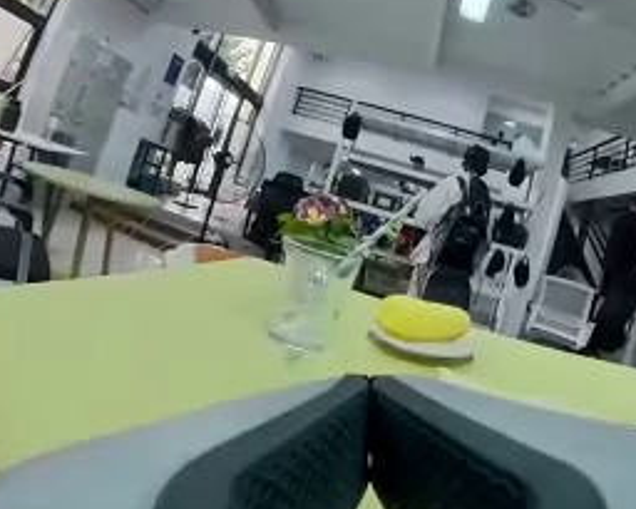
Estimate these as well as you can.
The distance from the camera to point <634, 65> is 230.5cm.
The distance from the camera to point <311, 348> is 36.3cm.
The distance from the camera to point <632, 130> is 302.4cm.
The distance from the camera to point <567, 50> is 254.7cm.
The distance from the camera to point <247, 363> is 29.7cm.
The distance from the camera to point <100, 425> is 17.5cm.
